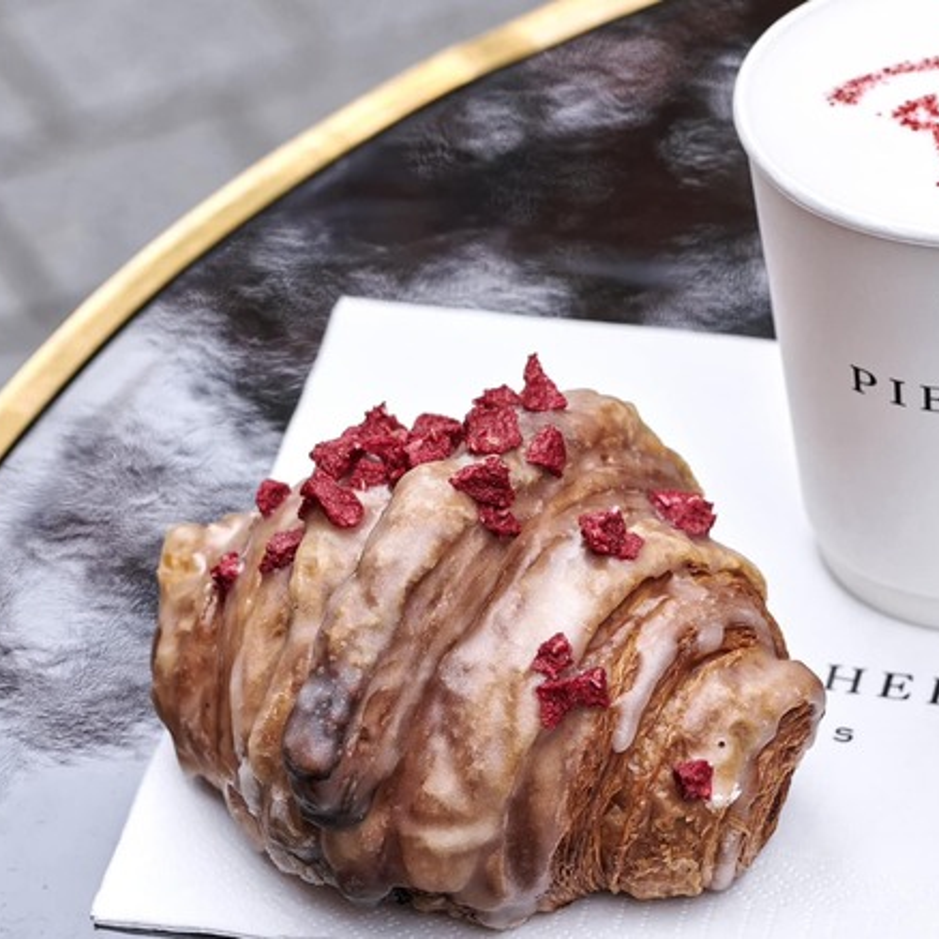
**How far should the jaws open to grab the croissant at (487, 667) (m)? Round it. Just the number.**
0.12

